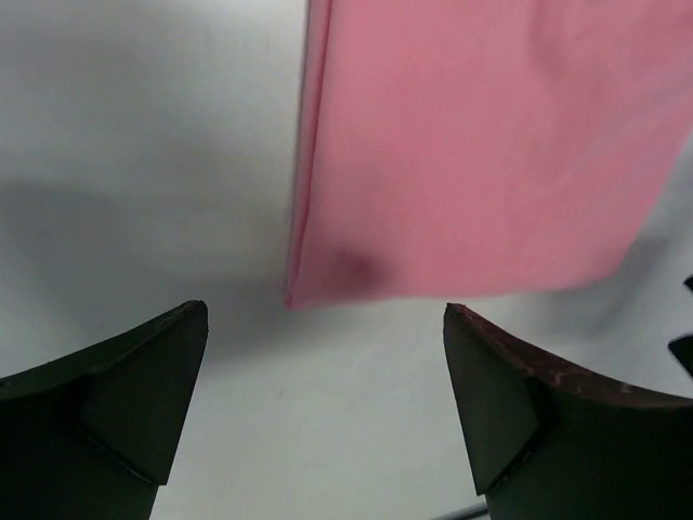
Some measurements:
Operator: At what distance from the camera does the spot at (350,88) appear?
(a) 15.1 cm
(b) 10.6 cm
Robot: (a)
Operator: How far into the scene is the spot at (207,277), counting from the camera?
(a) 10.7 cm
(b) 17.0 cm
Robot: (b)
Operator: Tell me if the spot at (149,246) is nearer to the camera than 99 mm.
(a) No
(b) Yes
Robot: (a)
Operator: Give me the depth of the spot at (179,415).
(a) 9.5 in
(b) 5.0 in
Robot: (b)
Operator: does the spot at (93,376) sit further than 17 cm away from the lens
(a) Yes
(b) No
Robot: (b)
